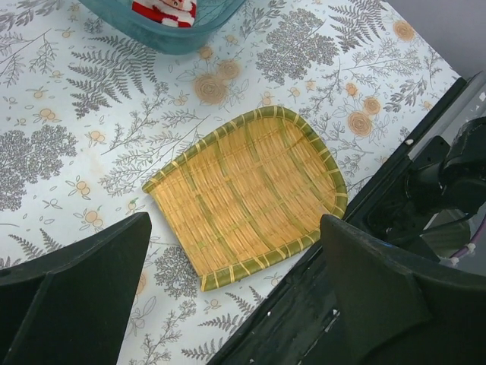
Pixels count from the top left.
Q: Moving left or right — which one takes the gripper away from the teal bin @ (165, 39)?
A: Right
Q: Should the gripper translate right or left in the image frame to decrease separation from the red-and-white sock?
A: Left
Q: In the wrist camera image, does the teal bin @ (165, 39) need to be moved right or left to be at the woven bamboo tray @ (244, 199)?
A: Right
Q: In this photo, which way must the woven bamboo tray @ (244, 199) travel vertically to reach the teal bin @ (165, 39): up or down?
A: Up
